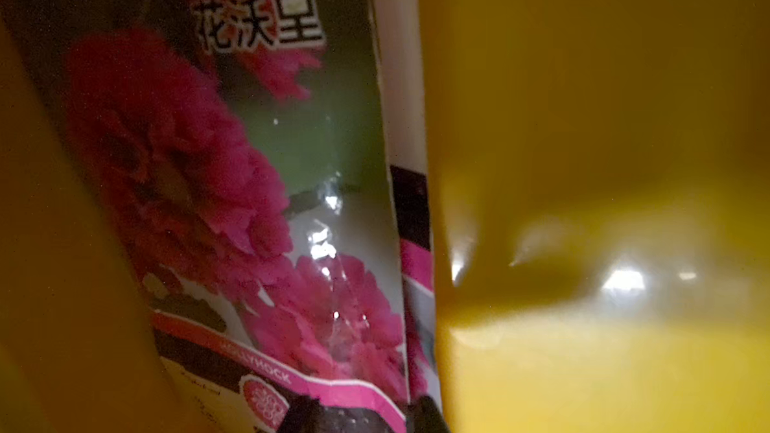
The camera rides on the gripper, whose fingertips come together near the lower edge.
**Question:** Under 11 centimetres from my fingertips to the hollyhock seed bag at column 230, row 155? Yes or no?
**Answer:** yes

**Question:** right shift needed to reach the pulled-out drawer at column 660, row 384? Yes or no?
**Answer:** yes

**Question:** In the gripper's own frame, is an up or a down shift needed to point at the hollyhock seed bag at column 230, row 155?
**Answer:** up

